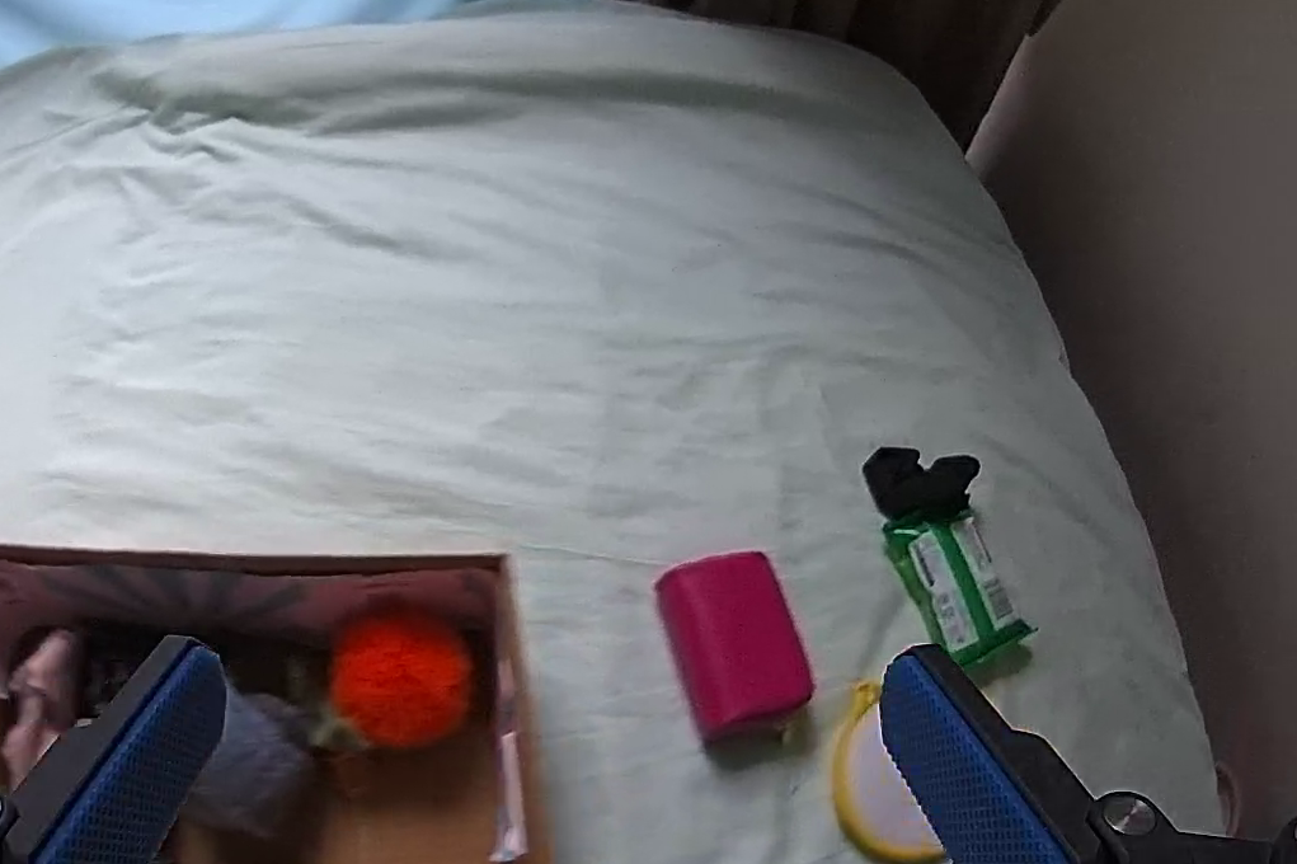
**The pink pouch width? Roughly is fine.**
7 cm

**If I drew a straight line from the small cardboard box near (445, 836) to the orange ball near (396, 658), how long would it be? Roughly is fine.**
11 cm

